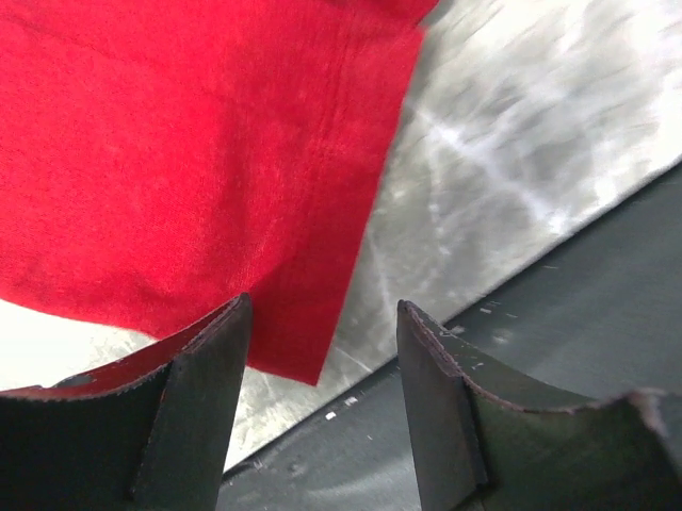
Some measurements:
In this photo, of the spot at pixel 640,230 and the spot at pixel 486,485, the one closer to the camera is the spot at pixel 486,485.
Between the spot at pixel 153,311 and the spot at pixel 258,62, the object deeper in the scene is the spot at pixel 153,311.
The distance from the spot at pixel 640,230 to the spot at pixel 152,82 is 18 centimetres.
